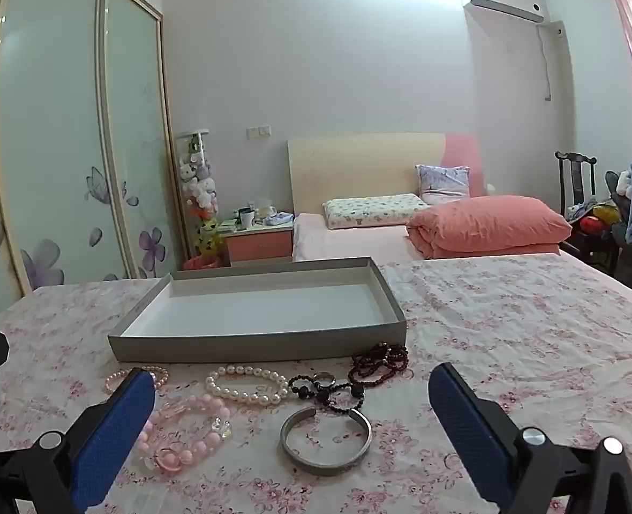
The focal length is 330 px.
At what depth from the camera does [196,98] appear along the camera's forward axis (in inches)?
87.52

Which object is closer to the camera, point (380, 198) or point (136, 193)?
point (136, 193)

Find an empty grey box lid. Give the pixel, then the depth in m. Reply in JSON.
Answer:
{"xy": [250, 344], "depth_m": 0.318}

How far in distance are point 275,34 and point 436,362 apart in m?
2.585

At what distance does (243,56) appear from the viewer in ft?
7.045

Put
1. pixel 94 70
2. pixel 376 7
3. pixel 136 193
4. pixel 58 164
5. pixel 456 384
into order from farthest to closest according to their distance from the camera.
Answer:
pixel 376 7 > pixel 136 193 > pixel 94 70 > pixel 58 164 > pixel 456 384

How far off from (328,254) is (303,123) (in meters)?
1.215

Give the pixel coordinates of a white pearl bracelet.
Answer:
[246, 382]

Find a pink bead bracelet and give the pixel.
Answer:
(181, 435)

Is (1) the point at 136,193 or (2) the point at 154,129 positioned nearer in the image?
(1) the point at 136,193

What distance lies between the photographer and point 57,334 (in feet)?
1.281

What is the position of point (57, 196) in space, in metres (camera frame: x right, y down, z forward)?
(-1.102, -0.280, 1.086)

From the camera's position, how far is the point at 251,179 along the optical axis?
2.431m

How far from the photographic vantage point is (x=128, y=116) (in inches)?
65.74

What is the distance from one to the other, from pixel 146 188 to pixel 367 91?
172.2 cm

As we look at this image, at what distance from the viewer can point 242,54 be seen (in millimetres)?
2140

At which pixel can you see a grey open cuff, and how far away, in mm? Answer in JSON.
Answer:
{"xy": [326, 441], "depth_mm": 223}

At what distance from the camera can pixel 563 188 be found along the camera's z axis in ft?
6.630

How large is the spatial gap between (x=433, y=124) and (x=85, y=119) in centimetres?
236.0

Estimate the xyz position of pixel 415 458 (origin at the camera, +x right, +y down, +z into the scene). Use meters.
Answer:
(0.074, 0.142, 0.197)

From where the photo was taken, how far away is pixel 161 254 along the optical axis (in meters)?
2.094
